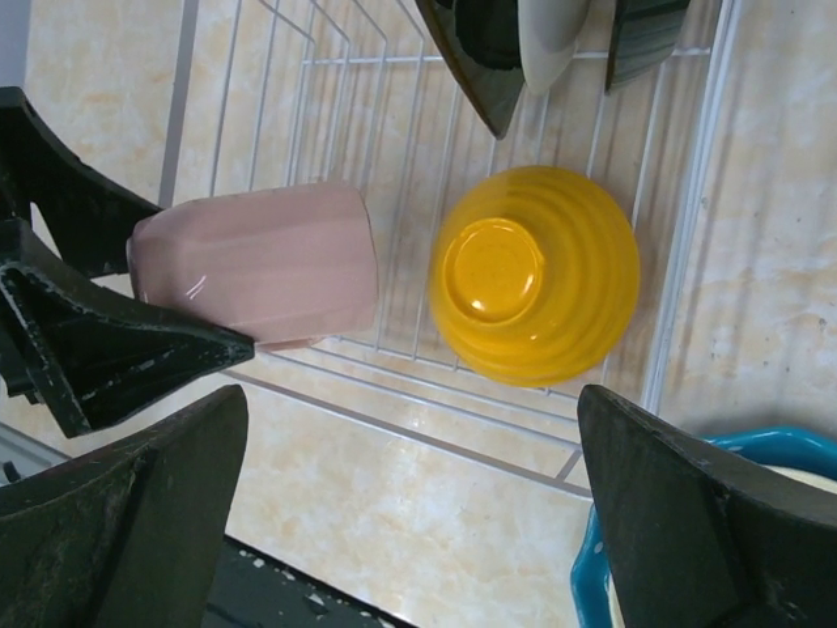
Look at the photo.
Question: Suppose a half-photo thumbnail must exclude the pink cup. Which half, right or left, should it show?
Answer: right

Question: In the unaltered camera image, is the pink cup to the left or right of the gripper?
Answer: left

